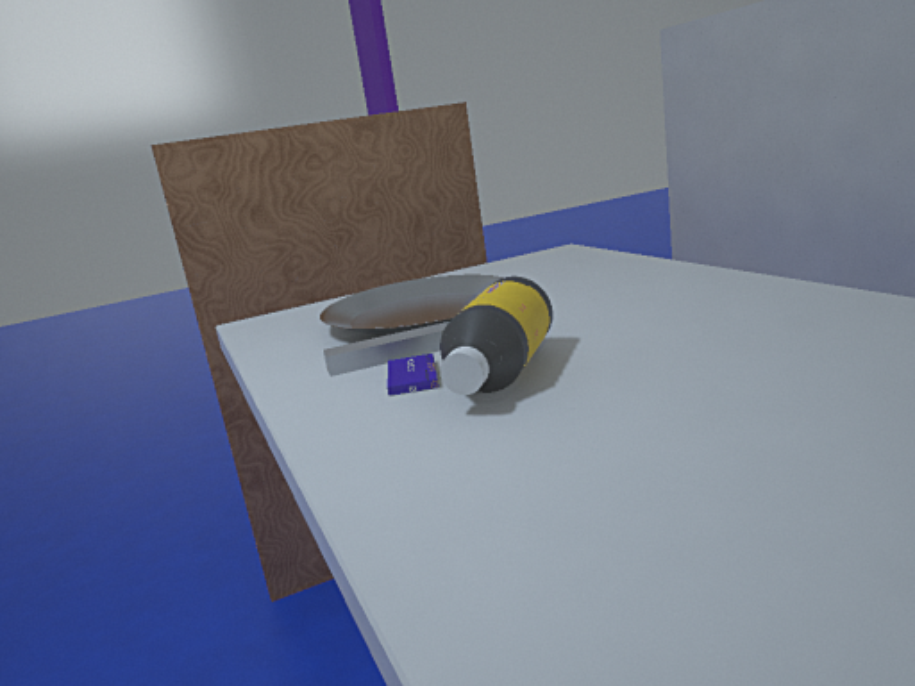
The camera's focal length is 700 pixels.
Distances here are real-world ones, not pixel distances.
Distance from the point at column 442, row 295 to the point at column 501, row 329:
33.3 centimeters
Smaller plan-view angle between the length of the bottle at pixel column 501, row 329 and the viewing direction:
22°
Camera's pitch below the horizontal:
17°
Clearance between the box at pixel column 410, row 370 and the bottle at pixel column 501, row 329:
1.6 centimeters
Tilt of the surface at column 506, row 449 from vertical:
90°
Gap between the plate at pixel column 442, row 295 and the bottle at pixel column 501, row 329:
5.4 centimeters
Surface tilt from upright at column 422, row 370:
89°
